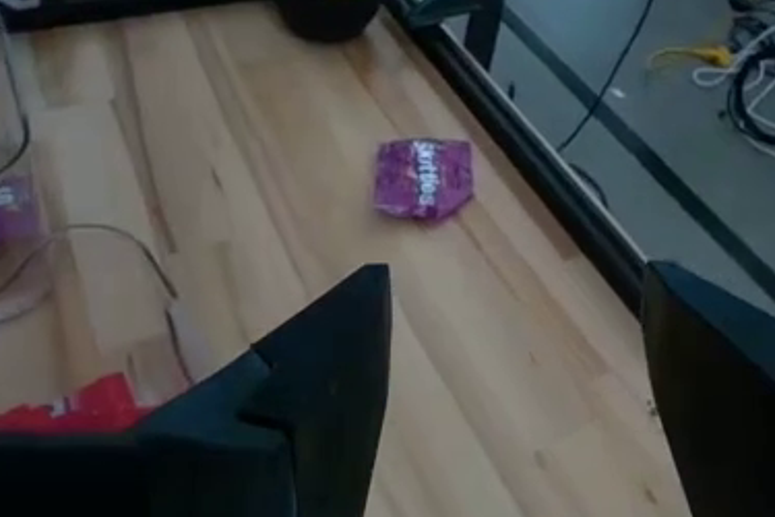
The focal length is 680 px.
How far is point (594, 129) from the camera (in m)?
1.974
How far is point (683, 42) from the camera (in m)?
2.444
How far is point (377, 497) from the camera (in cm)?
32.0
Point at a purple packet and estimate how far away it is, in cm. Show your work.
Location: (424, 164)
Edges: (377, 179), (472, 179)
Size in pixels = 472 - 377 = 95 px
Actual size ~ 6.6 cm
Distance from the camera = focal length * actual size / size in pixels = 680 * 6.6 / 95 = 47.2 cm
